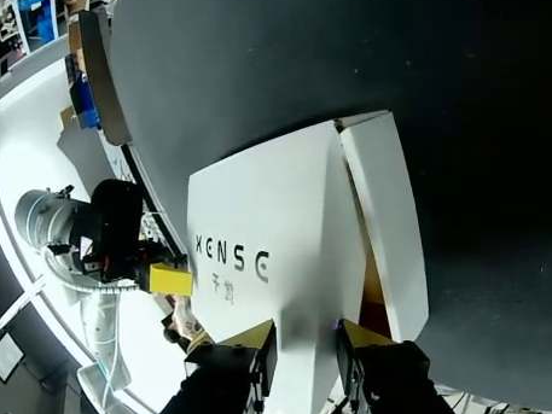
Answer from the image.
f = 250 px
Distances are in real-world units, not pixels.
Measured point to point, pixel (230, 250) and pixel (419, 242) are 4.7 inches apart.
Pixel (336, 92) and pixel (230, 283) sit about 5.4 inches from each other.
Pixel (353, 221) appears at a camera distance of 4.3 inches.
